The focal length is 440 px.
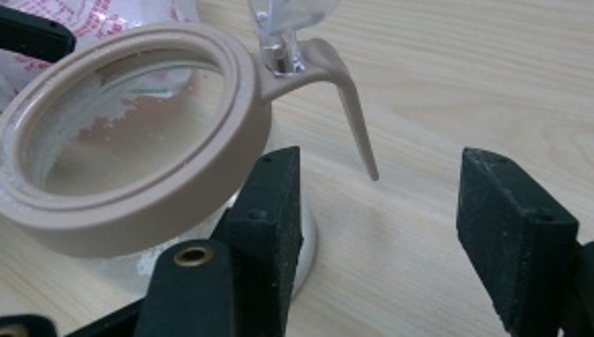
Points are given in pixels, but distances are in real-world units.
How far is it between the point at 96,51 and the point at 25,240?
0.422ft

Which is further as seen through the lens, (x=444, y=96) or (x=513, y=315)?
(x=444, y=96)

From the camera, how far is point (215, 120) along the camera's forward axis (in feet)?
0.390

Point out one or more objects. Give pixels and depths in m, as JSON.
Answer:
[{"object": "collar", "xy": [128, 155], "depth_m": 0.253}]

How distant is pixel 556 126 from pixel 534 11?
95mm

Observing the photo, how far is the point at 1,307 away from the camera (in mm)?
211

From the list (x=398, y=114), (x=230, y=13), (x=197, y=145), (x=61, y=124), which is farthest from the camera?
(x=230, y=13)

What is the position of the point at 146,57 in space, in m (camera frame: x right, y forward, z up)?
(-0.051, 0.156, 0.038)

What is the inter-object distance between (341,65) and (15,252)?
19.2 cm

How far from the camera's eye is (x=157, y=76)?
16.9 centimetres

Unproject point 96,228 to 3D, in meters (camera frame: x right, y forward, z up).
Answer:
(-0.047, 0.109, -0.014)

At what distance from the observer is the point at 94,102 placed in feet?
0.517

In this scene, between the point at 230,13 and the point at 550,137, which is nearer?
the point at 550,137

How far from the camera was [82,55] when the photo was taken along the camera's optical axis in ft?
0.493

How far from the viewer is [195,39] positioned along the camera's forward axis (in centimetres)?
14.6

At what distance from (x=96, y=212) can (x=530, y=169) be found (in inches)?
6.80

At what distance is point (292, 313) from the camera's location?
6.97 inches

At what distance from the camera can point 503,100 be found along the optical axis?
0.710 ft
